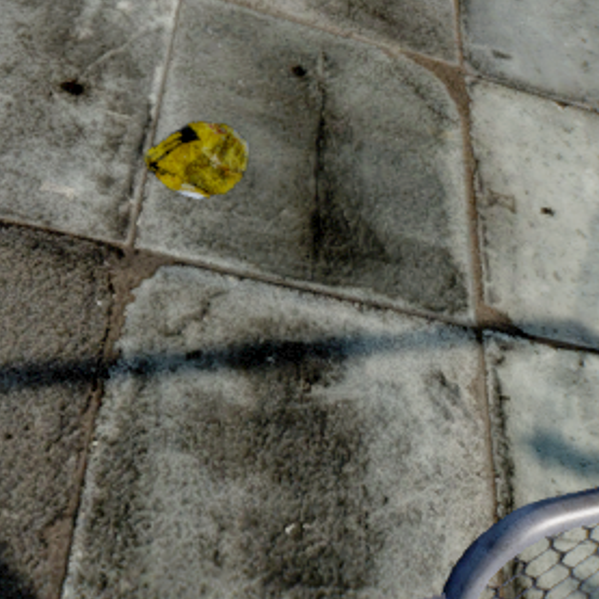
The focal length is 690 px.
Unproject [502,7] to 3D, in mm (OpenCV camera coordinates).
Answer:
(1490, -2182, 5164)

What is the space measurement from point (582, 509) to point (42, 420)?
6.98 feet

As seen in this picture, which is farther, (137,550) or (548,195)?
(548,195)

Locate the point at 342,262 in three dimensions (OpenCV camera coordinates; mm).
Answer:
(216, -207, 3728)

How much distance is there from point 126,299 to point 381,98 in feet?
7.07

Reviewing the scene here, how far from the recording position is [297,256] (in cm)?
364

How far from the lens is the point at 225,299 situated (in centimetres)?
339

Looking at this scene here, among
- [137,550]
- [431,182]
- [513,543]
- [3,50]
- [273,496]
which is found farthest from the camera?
[431,182]

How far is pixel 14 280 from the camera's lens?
9.99ft

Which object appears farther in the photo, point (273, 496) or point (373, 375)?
point (373, 375)

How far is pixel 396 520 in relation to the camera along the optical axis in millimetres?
3262

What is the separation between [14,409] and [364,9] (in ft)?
11.3

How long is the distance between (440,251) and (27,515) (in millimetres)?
2528

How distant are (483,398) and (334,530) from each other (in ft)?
3.57

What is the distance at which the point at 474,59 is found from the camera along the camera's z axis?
481 centimetres

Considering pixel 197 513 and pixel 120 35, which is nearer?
pixel 197 513

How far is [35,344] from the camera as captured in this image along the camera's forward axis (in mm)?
2968

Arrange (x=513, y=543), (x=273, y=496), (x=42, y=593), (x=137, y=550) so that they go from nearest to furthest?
(x=513, y=543) < (x=42, y=593) < (x=137, y=550) < (x=273, y=496)

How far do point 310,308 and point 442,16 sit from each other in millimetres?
2627

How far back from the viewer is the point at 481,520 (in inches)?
135

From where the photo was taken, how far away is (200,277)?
339 cm

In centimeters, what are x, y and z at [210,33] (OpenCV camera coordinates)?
(-55, -162, 406)

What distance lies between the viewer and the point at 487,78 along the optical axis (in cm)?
476
